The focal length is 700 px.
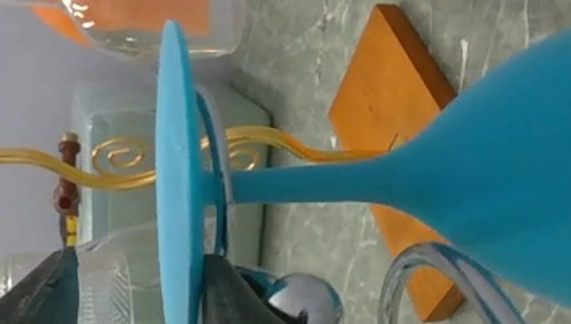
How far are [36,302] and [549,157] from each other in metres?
0.133

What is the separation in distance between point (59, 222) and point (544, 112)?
2.765ft

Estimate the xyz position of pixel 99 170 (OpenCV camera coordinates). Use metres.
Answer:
(-0.128, 0.006, 0.470)

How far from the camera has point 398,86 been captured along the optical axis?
0.535 m

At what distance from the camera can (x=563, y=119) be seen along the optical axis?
0.624 feet

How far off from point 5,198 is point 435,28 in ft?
2.151

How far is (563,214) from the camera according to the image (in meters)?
0.185

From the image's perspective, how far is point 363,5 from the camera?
0.622m

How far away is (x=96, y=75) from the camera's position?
0.931 metres

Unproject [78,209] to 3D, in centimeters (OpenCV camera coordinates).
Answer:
(-25.7, 5.9, 84.2)

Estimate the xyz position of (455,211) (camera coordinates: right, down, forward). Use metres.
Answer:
(0.042, 0.013, 0.187)

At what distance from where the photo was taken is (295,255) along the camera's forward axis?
778 mm

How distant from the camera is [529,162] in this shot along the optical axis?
0.186 meters

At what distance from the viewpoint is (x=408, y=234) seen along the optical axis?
20.83 inches

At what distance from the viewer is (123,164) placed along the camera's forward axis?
47.2 centimetres

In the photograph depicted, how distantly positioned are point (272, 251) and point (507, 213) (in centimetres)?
66.5

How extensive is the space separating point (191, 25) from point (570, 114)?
27.9 cm

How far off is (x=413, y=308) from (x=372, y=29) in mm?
218
